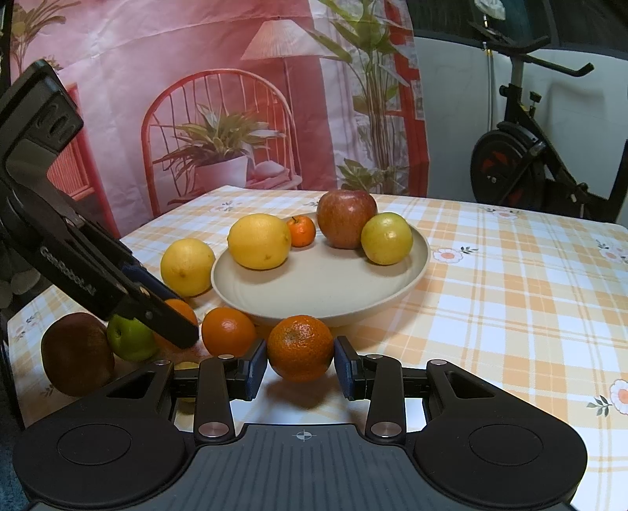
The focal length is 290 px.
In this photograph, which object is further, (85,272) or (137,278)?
(137,278)

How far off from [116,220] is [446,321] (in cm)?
76.4

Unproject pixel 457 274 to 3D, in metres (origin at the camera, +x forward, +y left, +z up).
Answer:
(0.235, -0.140, 0.000)

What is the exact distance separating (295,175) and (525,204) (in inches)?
38.52

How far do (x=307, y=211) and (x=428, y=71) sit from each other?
4.123ft

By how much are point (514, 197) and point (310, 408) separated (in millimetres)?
1311

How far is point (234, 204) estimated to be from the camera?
529mm

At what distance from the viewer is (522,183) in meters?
0.919

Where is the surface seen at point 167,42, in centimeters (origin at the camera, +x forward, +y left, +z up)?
(49.2, 32.8, 57.0)

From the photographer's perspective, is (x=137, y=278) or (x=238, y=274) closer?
(x=137, y=278)

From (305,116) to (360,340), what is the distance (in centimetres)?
72.6

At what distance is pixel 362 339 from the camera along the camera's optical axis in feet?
0.636

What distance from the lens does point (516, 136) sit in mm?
854

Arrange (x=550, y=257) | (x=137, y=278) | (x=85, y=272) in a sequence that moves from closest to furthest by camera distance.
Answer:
(x=85, y=272) < (x=137, y=278) < (x=550, y=257)

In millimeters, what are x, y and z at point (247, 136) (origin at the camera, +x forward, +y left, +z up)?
(697, 139, 362)

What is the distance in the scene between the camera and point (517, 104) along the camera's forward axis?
786 mm

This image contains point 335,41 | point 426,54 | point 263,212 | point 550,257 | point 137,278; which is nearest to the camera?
point 137,278

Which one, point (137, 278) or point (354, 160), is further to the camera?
point (354, 160)

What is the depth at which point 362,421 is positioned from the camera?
14.1 cm

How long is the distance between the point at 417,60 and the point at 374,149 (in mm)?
394

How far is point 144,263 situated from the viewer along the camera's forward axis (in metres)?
0.369

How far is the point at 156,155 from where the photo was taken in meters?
0.626

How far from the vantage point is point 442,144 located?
126.0cm
